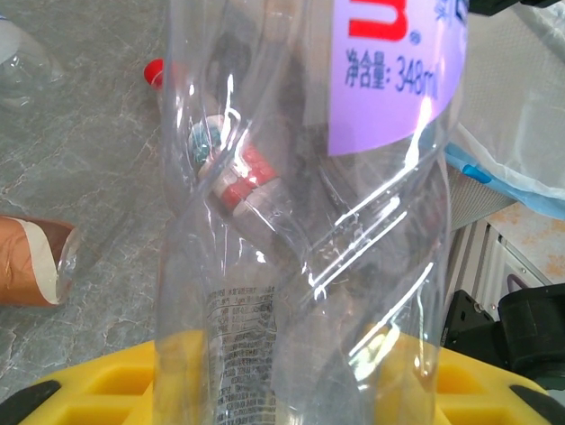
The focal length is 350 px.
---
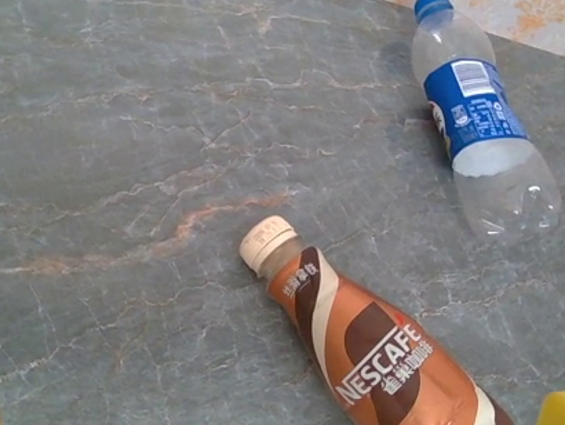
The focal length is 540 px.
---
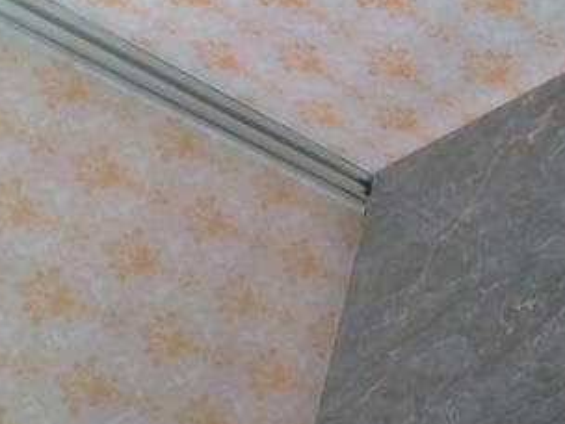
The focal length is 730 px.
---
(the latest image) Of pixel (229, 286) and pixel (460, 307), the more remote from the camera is pixel (229, 286).
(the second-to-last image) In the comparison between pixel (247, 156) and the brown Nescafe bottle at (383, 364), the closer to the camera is the brown Nescafe bottle at (383, 364).
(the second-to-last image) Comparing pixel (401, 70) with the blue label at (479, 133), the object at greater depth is pixel (401, 70).
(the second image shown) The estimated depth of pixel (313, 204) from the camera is 35.8 cm.
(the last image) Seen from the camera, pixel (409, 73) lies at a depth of 71.1 cm.
